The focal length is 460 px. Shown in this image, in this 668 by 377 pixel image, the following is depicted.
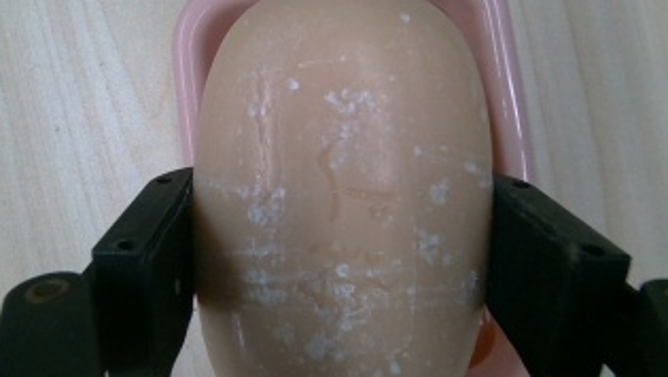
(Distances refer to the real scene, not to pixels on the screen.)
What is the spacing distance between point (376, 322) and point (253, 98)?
4.0 cm

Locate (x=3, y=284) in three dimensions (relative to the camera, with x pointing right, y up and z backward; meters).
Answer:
(-0.109, -0.032, -0.143)

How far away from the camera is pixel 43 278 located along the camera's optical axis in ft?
0.211

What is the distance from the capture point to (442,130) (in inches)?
3.01

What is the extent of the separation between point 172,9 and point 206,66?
44 millimetres

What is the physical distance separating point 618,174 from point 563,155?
0.018 metres

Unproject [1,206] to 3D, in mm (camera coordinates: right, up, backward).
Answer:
(-110, -6, -142)

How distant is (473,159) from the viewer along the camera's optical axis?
3.17 inches

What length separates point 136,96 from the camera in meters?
0.143

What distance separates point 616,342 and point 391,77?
51 millimetres

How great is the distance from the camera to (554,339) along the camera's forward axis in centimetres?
7.3

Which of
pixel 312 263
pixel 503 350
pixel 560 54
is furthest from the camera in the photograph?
pixel 560 54

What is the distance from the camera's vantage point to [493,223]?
0.087 m

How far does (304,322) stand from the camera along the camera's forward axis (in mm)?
73

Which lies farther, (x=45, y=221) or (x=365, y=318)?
(x=45, y=221)

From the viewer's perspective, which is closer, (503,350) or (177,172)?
(177,172)

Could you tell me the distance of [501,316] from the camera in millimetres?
87

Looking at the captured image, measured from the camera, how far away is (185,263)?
0.261 feet

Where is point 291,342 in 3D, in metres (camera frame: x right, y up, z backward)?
(-0.007, -0.024, -0.074)

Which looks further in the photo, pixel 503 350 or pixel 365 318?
pixel 503 350

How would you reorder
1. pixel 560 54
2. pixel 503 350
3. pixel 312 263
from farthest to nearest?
pixel 560 54 → pixel 503 350 → pixel 312 263

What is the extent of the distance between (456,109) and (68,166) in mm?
125
